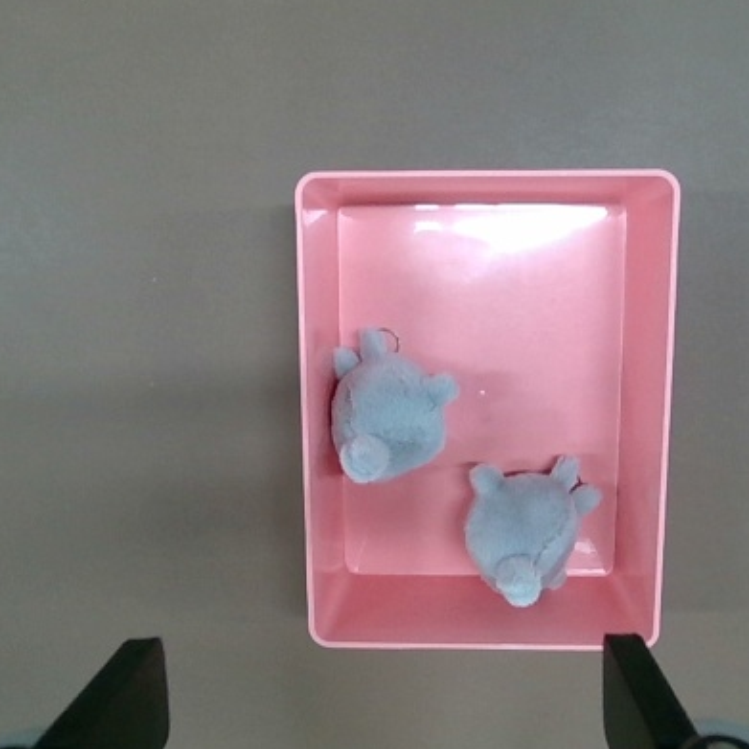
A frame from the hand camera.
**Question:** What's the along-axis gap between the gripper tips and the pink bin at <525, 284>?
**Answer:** 41.6 centimetres

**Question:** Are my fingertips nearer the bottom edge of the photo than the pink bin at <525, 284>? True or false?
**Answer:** True

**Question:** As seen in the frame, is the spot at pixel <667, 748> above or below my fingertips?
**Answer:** Below

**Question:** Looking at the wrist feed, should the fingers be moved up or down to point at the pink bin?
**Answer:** Up

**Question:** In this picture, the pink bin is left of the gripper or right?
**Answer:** Right

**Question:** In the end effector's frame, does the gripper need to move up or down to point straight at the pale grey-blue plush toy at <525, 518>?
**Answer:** Down

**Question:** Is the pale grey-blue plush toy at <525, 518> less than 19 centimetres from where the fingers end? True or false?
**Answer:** False

